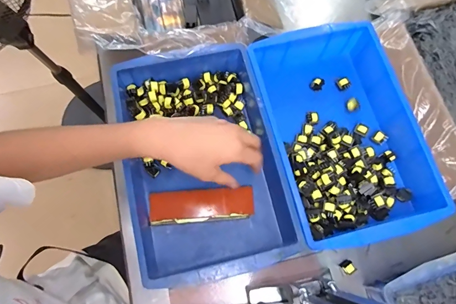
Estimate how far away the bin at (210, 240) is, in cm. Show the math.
Opposite edges: (185, 57), (224, 278)
Physical size ≈ 38.5 cm
Size in pixels = √((224 − 185)² + (278 − 57)²) = 224 px
Focal length ≈ 310 px
Depth = focal length × physical size / size in pixels = 310 × 38.5 / 224 = 53.3 cm
